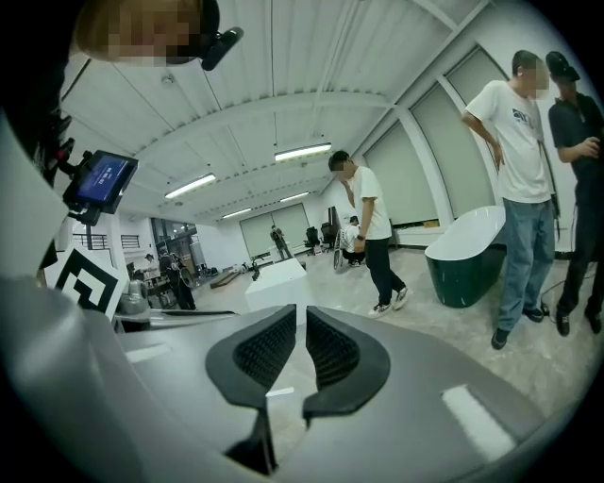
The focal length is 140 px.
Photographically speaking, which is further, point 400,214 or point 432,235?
point 400,214

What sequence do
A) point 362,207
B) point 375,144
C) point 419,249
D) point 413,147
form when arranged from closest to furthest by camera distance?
point 362,207, point 413,147, point 419,249, point 375,144

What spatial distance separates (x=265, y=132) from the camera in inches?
81.06

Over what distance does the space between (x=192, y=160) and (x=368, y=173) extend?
2.802 meters

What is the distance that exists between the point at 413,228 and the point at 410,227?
159 mm

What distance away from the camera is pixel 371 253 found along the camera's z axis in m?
1.146

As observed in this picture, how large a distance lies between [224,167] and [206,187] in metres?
0.906

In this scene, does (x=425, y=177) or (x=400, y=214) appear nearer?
(x=425, y=177)

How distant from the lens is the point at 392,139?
2294 millimetres

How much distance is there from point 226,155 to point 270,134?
911mm

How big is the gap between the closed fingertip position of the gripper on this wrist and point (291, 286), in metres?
1.473

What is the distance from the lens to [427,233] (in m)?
2.131

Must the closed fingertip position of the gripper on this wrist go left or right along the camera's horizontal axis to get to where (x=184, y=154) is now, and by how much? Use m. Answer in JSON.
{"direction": "left", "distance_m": 1.950}

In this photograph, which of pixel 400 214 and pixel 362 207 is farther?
pixel 400 214

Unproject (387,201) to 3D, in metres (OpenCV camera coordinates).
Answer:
(2.016, -0.829, 3.080)

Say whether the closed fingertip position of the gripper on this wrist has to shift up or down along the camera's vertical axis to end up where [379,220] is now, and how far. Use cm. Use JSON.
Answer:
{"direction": "up", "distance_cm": 18.1}

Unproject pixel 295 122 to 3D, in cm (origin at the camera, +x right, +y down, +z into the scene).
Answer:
(-12.6, -190.7, 200.9)

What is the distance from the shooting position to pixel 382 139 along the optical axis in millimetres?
2514

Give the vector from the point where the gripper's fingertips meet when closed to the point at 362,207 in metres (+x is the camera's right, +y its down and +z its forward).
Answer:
(0.485, -0.285, 0.976)

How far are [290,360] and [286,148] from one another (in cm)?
340.0

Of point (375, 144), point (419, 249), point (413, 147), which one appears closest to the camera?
point (413, 147)

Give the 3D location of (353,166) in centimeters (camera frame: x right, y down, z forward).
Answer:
(44.0, -61.1, 114.2)

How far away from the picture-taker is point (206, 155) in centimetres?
201.7

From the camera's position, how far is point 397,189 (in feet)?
8.756

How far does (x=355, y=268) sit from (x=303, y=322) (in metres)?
1.664

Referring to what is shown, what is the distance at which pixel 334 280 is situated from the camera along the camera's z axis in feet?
8.124

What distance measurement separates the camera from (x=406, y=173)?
7.638ft
